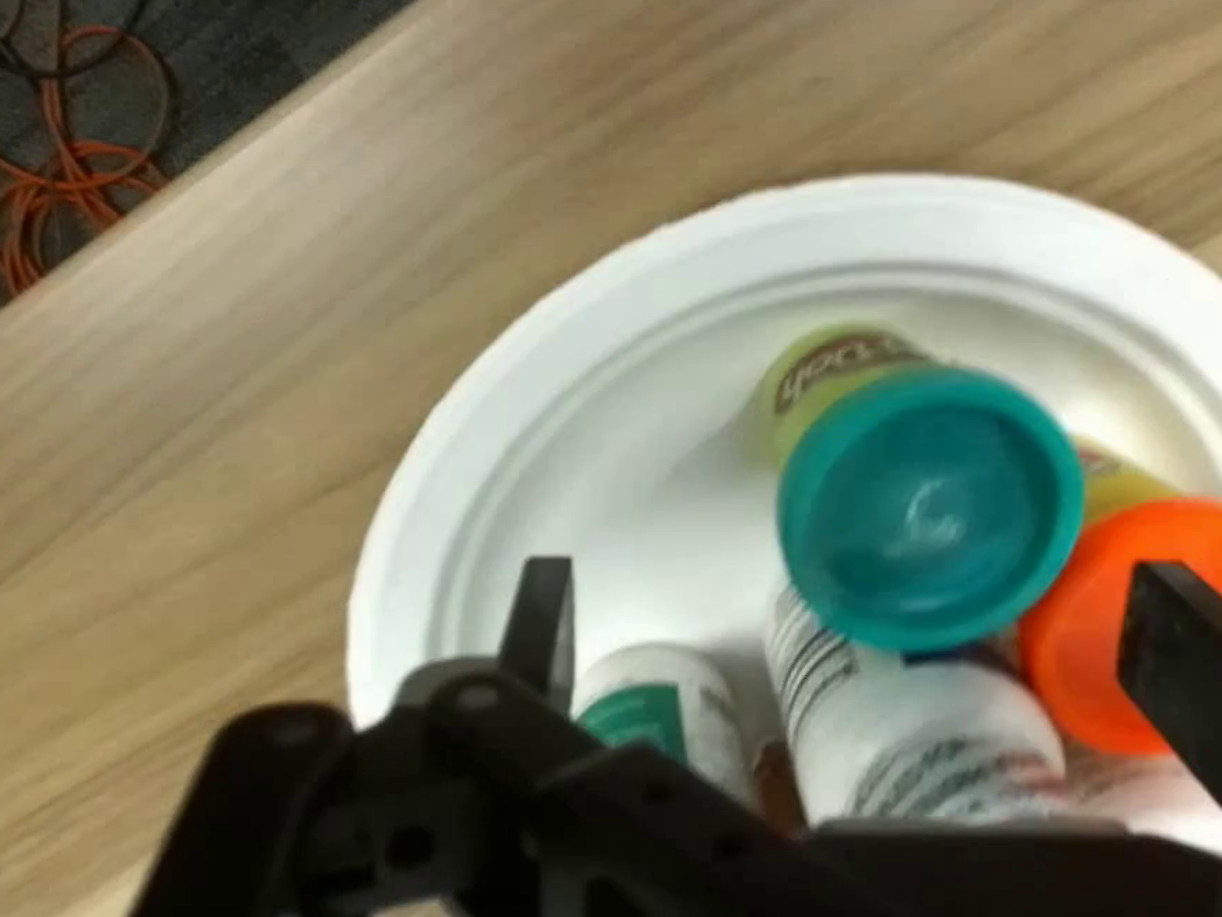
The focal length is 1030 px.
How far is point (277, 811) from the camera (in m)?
0.095
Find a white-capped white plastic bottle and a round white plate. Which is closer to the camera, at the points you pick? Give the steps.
White-capped white plastic bottle: pixel (924, 738), depth ≈ 16.4 cm
Round white plate: pixel (576, 458), depth ≈ 21.7 cm
Compare the depths: 16.4 < 21.7
Closer: white-capped white plastic bottle
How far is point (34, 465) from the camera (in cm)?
21.6
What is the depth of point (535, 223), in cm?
20.1
